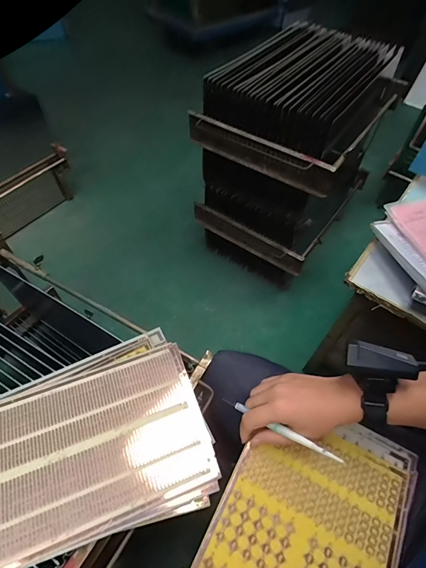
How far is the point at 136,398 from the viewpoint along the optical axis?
1.572ft

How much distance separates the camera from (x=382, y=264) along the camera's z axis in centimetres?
59.4

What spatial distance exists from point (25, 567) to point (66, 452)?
4.59 inches

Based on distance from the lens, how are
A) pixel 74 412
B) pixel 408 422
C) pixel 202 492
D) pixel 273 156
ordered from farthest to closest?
pixel 273 156 → pixel 74 412 → pixel 202 492 → pixel 408 422

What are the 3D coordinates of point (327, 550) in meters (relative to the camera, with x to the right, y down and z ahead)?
(0.123, 0.288, 0.357)

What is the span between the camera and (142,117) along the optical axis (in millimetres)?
1416

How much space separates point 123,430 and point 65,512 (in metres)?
0.11

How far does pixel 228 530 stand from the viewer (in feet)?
1.20

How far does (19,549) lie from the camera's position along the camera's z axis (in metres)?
0.38

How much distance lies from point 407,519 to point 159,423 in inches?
12.34

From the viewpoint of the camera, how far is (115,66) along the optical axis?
1.35 m

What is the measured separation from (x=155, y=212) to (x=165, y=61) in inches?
24.95

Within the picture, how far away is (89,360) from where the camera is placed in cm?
52.0

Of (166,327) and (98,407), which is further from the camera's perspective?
(166,327)

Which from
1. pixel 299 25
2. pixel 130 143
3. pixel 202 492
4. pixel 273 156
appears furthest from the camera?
pixel 130 143

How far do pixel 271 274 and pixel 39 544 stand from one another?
3.107 ft

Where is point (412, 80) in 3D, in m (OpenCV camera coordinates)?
(0.927, -0.947, 1.539)

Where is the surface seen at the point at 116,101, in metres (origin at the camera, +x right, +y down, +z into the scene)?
(-0.414, -0.781, 1.418)

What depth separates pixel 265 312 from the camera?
45.91 inches

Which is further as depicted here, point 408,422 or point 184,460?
point 184,460

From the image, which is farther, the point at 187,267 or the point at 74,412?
the point at 187,267

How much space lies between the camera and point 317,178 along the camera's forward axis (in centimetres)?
76.9

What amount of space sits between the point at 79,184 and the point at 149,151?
37.6 centimetres
